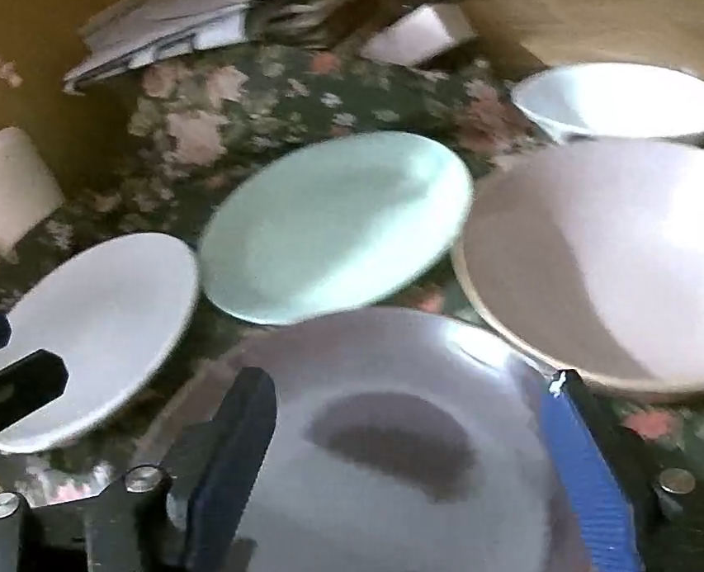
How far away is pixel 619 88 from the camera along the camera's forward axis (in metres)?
0.322

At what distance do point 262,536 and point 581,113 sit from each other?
34.2cm

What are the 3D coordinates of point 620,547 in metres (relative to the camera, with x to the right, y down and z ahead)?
(0.039, 0.041, 0.063)

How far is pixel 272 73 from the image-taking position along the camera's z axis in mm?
344

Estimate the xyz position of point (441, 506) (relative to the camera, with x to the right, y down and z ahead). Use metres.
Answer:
(0.032, 0.084, 0.178)

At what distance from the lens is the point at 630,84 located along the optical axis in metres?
0.317

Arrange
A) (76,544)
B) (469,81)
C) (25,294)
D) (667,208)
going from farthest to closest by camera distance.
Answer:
(25,294) → (469,81) → (667,208) → (76,544)

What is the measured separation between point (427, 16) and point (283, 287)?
0.698 ft

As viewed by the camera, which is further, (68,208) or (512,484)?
(68,208)

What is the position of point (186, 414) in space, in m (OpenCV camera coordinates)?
(-0.079, 0.061, 0.229)

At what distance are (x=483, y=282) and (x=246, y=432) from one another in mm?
127

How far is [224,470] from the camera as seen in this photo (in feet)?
0.275

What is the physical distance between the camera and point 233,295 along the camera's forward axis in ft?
1.006

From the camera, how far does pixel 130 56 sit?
0.356 meters

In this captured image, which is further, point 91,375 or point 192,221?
point 192,221

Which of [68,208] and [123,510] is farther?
[68,208]

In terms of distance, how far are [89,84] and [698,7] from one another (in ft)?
1.645

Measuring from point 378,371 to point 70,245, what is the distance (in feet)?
1.006

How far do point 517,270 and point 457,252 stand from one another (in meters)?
0.038

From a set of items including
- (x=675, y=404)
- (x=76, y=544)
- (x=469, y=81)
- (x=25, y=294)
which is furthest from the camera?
(x=25, y=294)

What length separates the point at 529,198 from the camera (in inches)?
9.32

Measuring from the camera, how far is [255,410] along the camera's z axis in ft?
0.333

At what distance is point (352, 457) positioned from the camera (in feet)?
0.674
